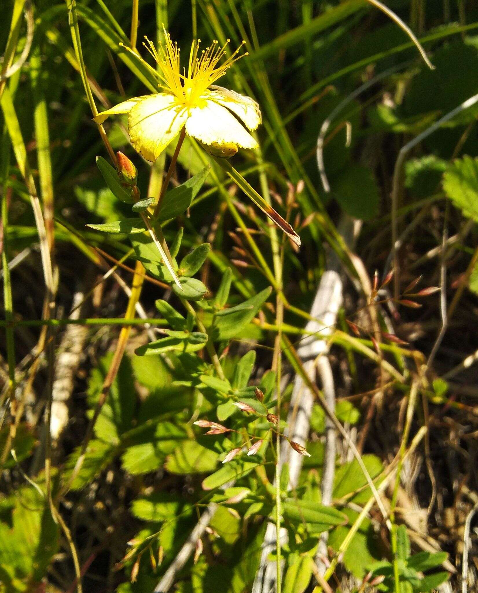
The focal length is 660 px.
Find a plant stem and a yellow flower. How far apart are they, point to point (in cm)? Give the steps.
Plant stem: pixel (169, 171), depth ≈ 9.3 cm
Yellow flower: pixel (190, 104), depth ≈ 10.1 cm
Gap across the image ≈ 1.2 cm
Depth gap = 10.1 - 9.3 = 0.8 cm
Distance = √(gap across the image² + depth gap²) = √(1.2² + 0.8²) = 1.4 cm
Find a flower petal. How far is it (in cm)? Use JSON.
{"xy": [217, 127], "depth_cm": 9.5}
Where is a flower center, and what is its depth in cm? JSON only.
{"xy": [195, 68], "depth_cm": 10.6}
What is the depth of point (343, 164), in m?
0.159
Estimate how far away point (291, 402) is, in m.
0.136
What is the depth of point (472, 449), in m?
0.148
